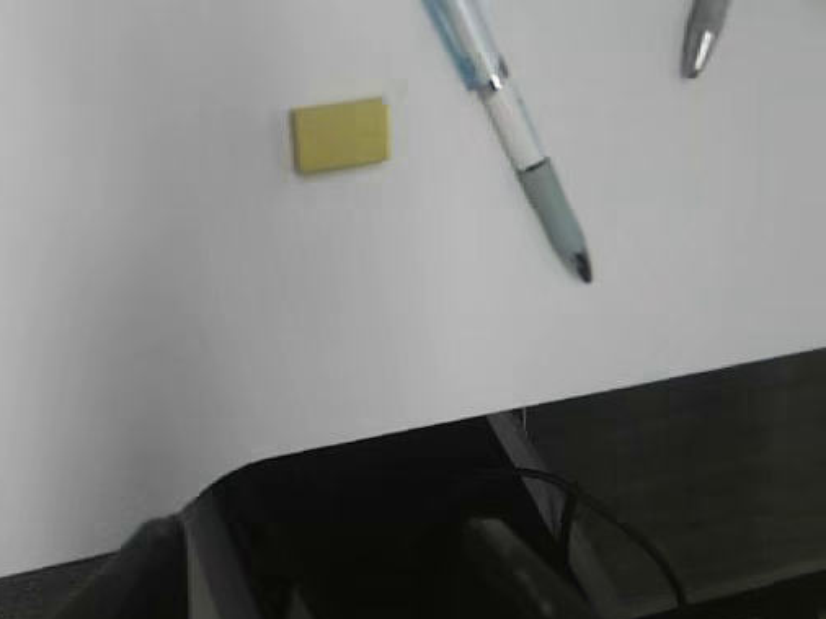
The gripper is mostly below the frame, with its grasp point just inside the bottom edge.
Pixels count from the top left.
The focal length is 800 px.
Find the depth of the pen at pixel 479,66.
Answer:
0.274 m
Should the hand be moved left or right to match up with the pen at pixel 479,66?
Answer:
Right
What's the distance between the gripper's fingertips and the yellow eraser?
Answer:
0.184 m
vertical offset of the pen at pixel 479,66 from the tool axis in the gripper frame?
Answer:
Up 0.072 m
